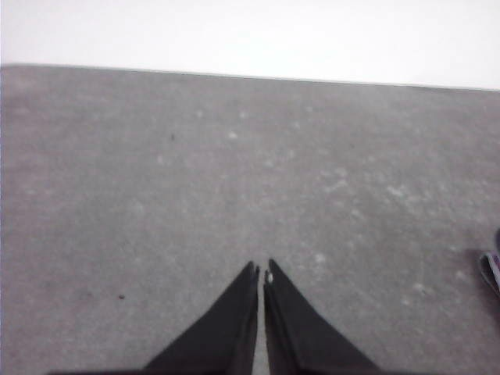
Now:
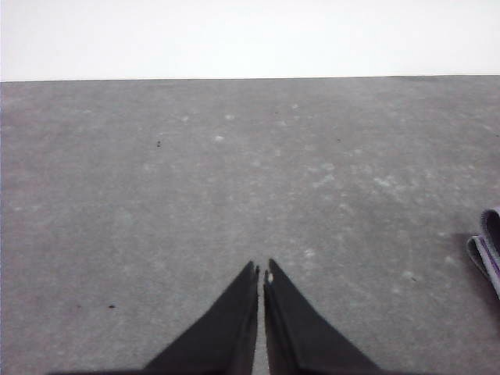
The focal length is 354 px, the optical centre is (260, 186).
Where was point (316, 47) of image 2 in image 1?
[333, 51]
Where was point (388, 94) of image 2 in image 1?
[403, 104]
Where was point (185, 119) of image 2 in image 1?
[200, 114]
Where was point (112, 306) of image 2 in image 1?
[122, 297]
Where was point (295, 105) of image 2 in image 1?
[310, 108]
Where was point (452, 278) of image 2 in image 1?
[463, 293]
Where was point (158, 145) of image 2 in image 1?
[172, 138]
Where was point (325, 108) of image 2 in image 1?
[339, 113]
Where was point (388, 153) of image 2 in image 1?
[402, 163]
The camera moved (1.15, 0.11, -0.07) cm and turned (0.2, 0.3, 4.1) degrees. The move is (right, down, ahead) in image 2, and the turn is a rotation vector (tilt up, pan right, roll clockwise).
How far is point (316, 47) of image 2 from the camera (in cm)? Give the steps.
Match in image 1: (333, 51)
Lens distortion: small
Corrected for the turn = (333, 51) rotated by (-0.2, -0.3, -4.1) degrees = (321, 48)
Shift in x = 321 − 316 = 5 px, too small to triangulate
Depth by eye ≈ 68.1 cm
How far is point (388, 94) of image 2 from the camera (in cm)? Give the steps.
Match in image 1: (403, 104)
Lens distortion: small
Corrected for the turn = (403, 104) rotated by (-0.2, -0.3, -4.1) degrees = (395, 96)
Shift in x = 395 − 388 = 7 px, too small to triangulate
Depth by eye ≈ 64.1 cm
